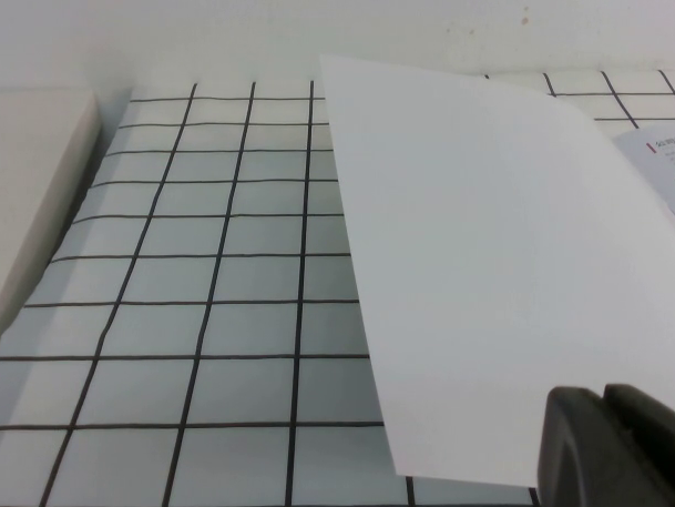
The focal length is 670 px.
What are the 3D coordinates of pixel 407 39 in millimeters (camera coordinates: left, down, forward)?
(-57, -174, 551)

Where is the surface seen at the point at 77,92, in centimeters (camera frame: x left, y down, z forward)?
(21.4, -13.2, 55.6)

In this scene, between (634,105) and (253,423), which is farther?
(634,105)

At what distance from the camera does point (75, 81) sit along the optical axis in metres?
0.56

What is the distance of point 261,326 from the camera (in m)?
0.35

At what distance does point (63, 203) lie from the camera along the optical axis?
465mm

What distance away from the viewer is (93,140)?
543mm

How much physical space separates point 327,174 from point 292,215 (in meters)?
0.05

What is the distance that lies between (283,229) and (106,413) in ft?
0.51

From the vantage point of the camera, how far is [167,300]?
37.0cm

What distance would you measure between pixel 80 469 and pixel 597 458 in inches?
10.23

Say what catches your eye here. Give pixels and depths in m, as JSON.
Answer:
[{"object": "white raised ledge", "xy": [26, 190], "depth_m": 0.449}]

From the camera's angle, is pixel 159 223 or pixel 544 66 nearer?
pixel 159 223

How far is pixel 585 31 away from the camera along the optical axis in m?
0.55

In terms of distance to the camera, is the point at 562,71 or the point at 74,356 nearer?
the point at 74,356

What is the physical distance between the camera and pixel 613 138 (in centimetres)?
49.2

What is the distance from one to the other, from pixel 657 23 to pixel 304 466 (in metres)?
0.47

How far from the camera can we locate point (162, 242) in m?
0.41
